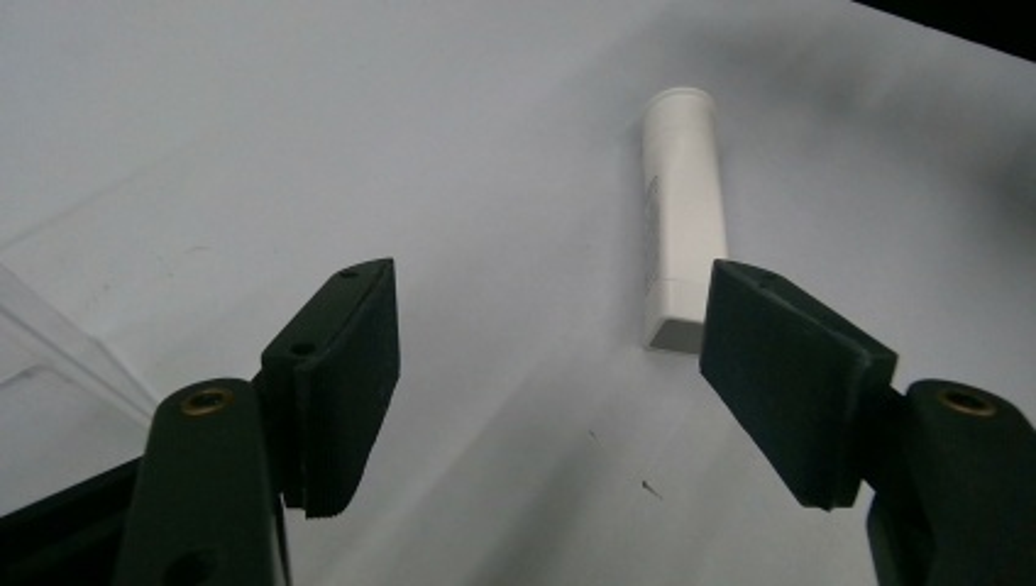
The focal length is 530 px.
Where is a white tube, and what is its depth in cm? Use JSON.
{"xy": [680, 208], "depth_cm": 15.6}
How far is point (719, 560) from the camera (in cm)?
12.4
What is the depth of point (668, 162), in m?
0.167
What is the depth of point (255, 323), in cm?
14.7
